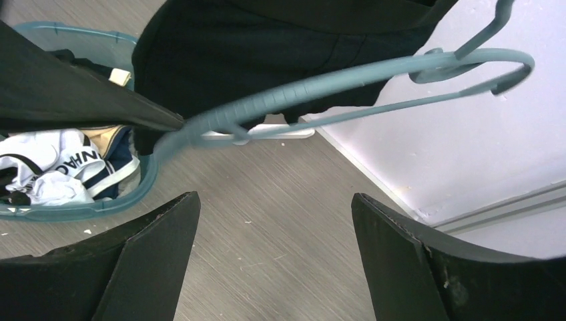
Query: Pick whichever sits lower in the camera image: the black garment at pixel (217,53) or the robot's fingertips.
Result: the robot's fingertips
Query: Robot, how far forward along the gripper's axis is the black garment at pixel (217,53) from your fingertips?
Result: about 13.0 cm
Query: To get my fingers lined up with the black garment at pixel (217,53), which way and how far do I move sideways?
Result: 4.5 cm to the left
